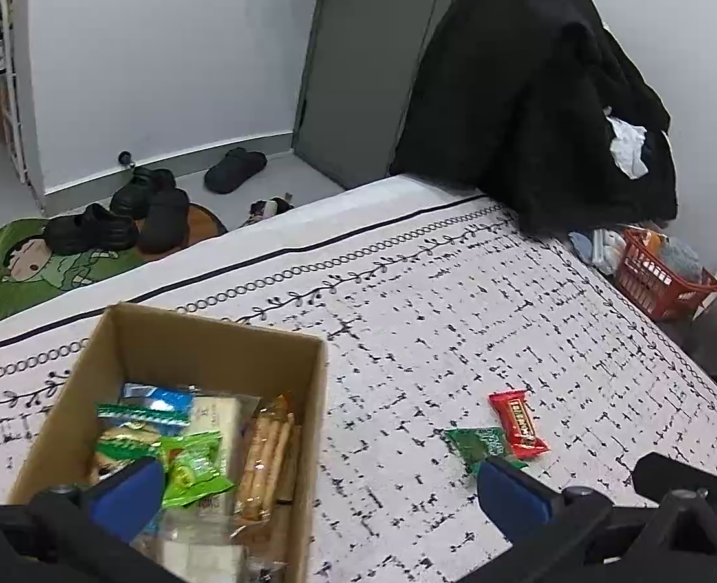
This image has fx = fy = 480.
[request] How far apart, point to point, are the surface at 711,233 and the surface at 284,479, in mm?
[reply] 944 millimetres
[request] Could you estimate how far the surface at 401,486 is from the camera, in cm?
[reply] 32.4 centimetres
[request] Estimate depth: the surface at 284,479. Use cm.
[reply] 28.8 centimetres
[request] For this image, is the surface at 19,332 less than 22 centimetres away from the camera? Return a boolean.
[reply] false
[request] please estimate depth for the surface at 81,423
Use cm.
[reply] 24.5 centimetres
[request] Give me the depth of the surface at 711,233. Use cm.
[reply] 77.9 centimetres
